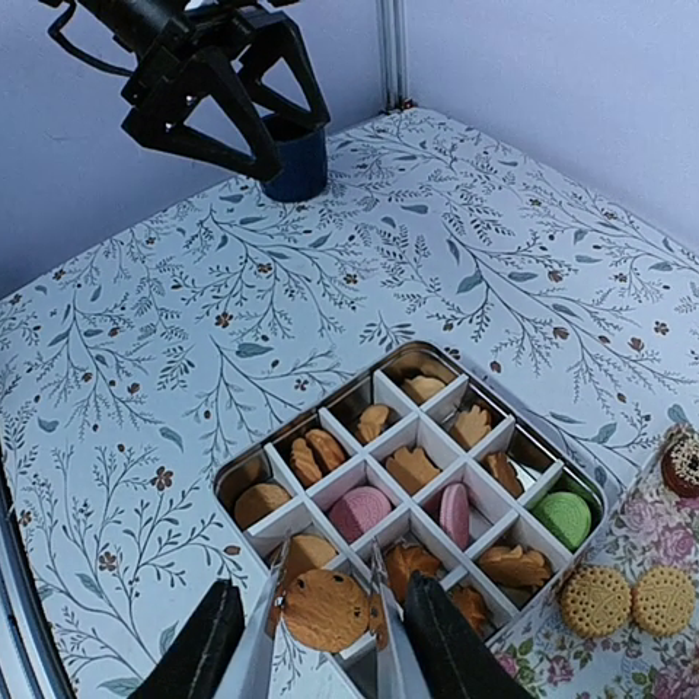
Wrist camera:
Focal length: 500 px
Operator: how far is the round tan cookie at (x=664, y=593) off the gripper centerline, left or right? Reply in plain English.
Robot: The lateral offset of the round tan cookie at (x=664, y=593) from the gripper fingertips is 0.220 m to the right.
Operator: how far is the green cookie at (x=565, y=513) off the gripper centerline, left or right? Reply in plain English.
Robot: The lateral offset of the green cookie at (x=565, y=513) from the gripper fingertips is 0.153 m to the right.
Operator: To point directly at the round tan cookie at (x=664, y=593), which way does the arm need to shift in the wrist camera view, upward or downward? Reply in plain English.
Robot: To be aimed dead at the round tan cookie at (x=664, y=593), I should move in my camera view down.
Operator: How far forward along the gripper's axis does the green cookie at (x=565, y=513) sit relative to the gripper's fingertips? Reply in plain English.
Robot: In the pointing direction, the distance still to close between the jaws and the green cookie at (x=565, y=513) is 0.139 m.
Operator: What's the approach distance from the fingertips to the round tan cookie at (x=664, y=593)? Reply in plain English.
Robot: Only counting the approach direction, the round tan cookie at (x=664, y=593) is forward of the fingertip plane by 0.084 m.
